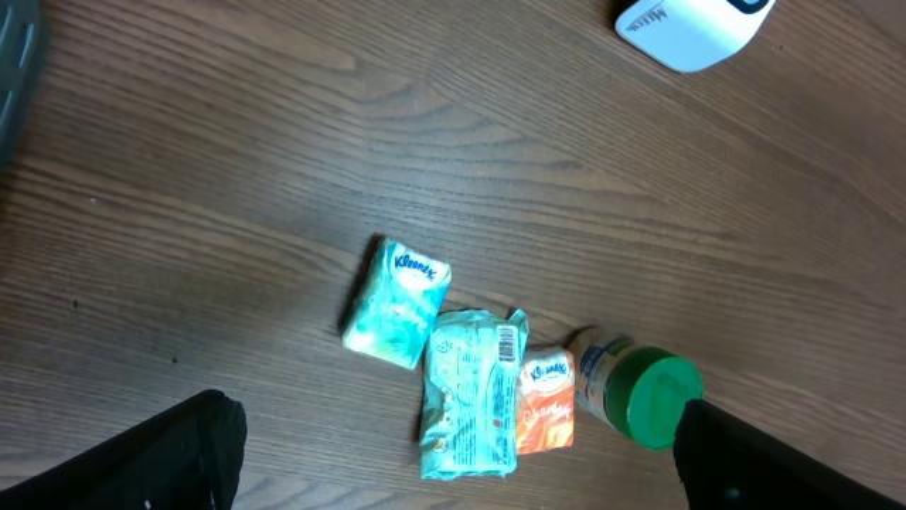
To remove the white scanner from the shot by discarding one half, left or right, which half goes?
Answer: right
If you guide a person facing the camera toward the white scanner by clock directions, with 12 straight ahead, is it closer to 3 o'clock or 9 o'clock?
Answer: 9 o'clock
